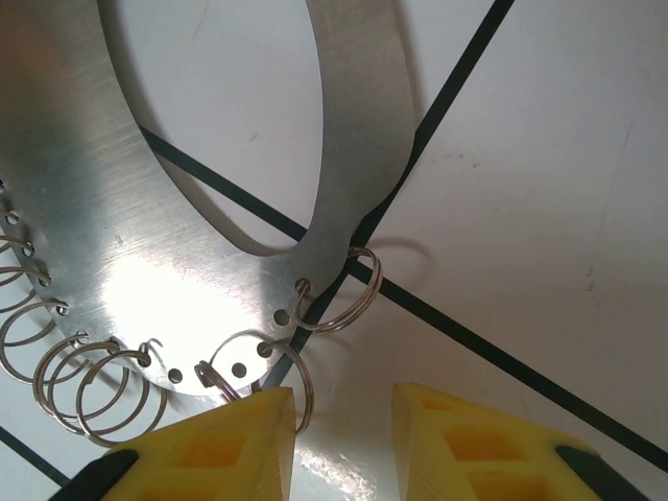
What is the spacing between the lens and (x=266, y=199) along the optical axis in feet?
0.349

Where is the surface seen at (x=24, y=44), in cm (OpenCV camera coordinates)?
(-8.7, -5.9, 11.5)

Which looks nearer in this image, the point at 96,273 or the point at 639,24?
the point at 639,24

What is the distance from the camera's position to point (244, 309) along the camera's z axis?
10.8 centimetres

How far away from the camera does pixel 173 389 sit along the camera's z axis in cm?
11.3

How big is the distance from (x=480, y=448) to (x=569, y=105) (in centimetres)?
7.6

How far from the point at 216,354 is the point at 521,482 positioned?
79 millimetres

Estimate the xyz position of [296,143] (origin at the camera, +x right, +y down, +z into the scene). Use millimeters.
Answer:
(-9, -28, 104)

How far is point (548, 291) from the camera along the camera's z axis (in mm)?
96

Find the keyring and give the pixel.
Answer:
(361, 305)

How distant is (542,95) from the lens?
9.4 centimetres

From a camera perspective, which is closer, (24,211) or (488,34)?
(488,34)

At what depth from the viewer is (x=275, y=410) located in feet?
0.251

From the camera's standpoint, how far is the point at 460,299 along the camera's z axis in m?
0.099

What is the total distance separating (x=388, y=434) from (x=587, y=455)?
52 mm

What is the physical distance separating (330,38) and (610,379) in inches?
4.14

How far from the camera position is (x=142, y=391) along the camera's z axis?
4.53 inches
